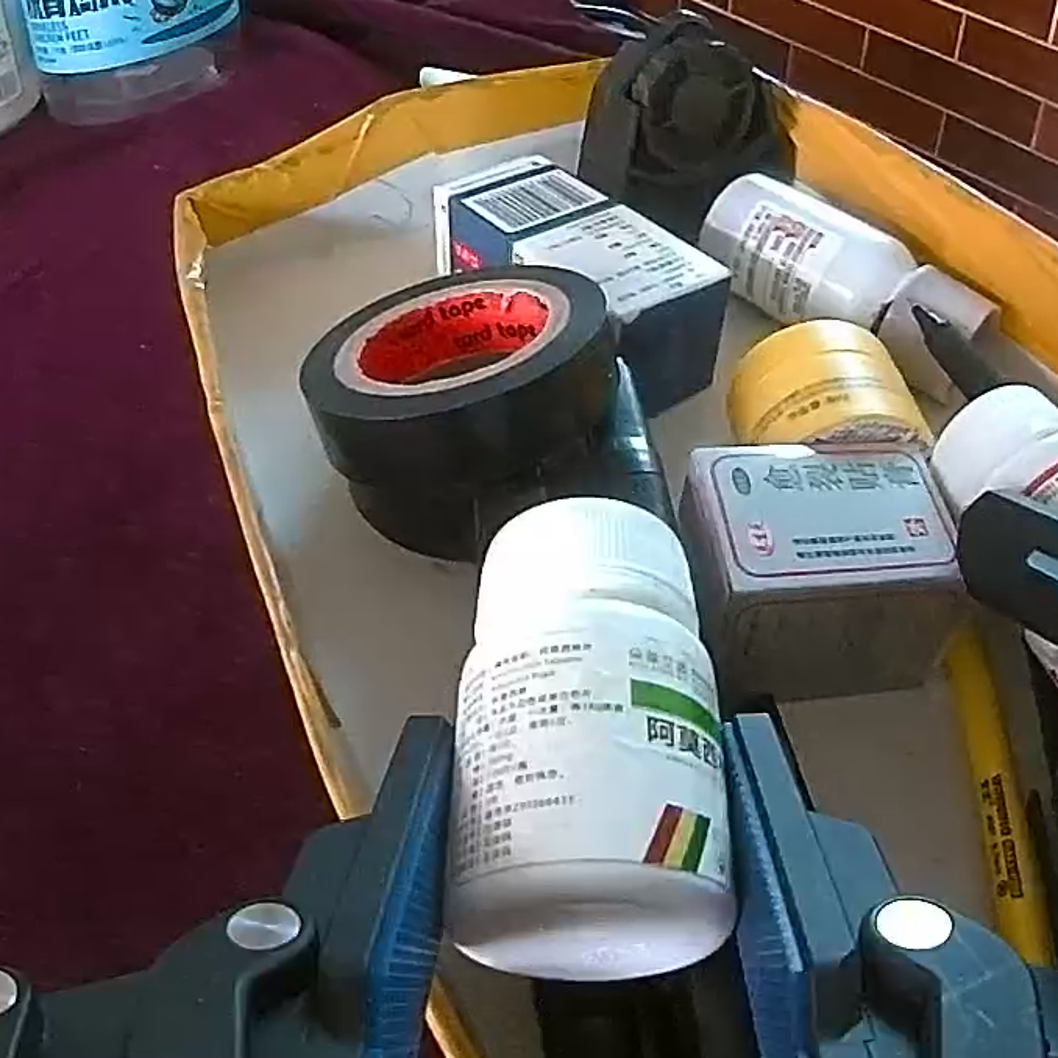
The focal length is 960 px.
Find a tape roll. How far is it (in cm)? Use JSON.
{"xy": [818, 381], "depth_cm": 18.3}
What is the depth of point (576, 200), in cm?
23.3
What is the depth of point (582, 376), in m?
0.170
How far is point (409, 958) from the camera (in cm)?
8.2
